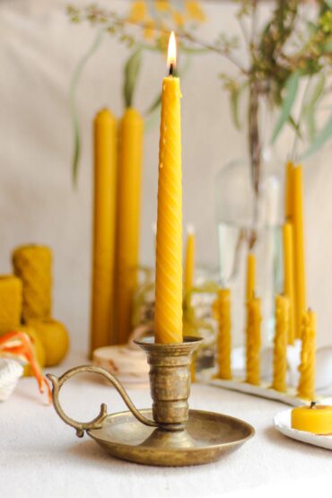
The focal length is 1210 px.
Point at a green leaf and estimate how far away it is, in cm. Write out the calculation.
Pixel: (73, 101)
Opposite edges: (73, 184), (100, 30)
Span in the image = √((100 − 73)² + (184 − 30)²) = 156 px
True span ≈ 18.4 cm
Depth = focal length × true span / span in the image = 1210 × 18.4 / 156 = 142.7 cm
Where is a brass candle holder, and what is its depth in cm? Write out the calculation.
Pixel: (164, 417)
Opposite edges: (53, 390), (252, 435)
Span in the image = √((252 − 53)² + (435 − 390)²) = 204 px
True span ≈ 15.6 cm
Depth = focal length × true span / span in the image = 1210 × 15.6 / 204 = 92.5 cm
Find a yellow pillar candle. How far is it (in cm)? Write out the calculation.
Pixel: (170, 216)
Opposite edges: (168, 343), (173, 33)
Span in the image = √((173 − 168)² + (343 − 33)²) = 310 px
True span ≈ 23.3 cm
Depth = focal length × true span / span in the image = 1210 × 23.3 / 310 = 90.9 cm
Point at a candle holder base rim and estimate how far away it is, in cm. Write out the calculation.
Pixel: (170, 443)
Opposite edges: (92, 438), (254, 432)
Span in the image = √((254 − 92)² + (438 − 432)²) = 162 px
True span ≈ 12.6 cm
Depth = focal length × true span / span in the image = 1210 × 12.6 / 162 = 94.1 cm
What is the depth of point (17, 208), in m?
1.691
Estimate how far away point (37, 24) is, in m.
1.684
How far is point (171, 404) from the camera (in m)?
0.920
